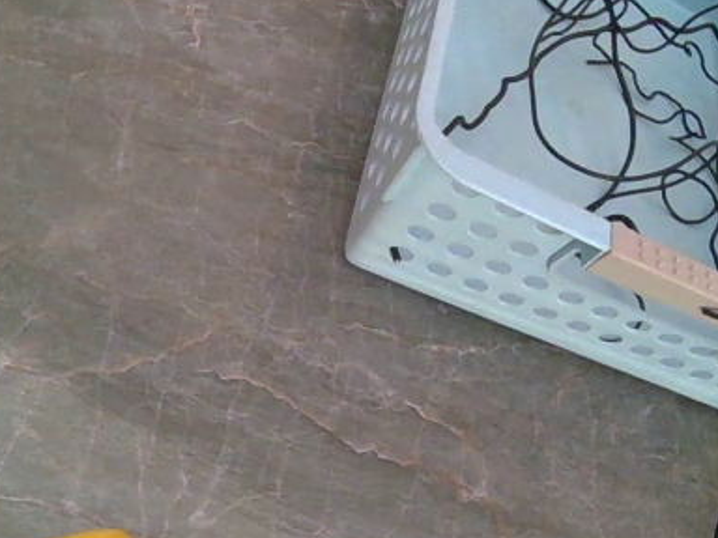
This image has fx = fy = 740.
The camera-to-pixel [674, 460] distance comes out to 11.3 inches.
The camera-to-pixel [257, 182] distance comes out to 10.6 inches.
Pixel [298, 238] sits 10.5 inches from the camera.
